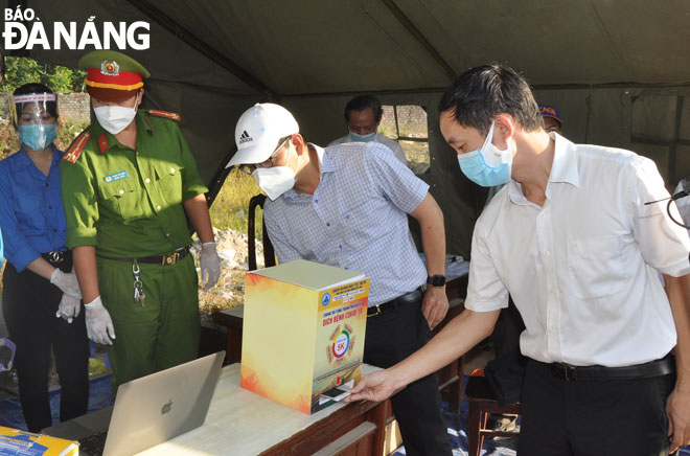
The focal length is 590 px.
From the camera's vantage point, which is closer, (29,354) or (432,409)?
(432,409)

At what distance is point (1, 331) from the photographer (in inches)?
149

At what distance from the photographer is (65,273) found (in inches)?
108

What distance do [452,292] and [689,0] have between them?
6.30ft

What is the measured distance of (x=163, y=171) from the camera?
2.53m

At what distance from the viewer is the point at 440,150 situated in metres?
4.48

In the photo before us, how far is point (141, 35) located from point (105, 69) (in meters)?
1.90

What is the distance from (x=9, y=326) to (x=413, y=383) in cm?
206

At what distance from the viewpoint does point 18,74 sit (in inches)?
155

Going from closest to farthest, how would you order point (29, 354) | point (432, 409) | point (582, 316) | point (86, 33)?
point (582, 316)
point (432, 409)
point (29, 354)
point (86, 33)

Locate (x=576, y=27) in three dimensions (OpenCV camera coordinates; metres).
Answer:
(1.21, -1.05, 3.09)

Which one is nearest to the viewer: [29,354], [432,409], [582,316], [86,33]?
[582,316]

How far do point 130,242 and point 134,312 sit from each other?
0.29 metres

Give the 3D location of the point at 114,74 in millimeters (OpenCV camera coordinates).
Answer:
(-937, -622, 2406)

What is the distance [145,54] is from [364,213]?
277 cm

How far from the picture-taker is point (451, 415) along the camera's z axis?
3.50m

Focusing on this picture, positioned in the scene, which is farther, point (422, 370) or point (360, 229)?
point (360, 229)

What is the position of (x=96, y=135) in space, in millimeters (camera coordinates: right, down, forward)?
(-1016, -379, 2424)

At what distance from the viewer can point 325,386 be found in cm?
156

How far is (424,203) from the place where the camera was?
7.09 ft

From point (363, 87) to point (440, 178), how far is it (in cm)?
91

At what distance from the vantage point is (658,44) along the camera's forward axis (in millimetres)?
2980

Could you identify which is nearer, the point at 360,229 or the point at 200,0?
the point at 360,229
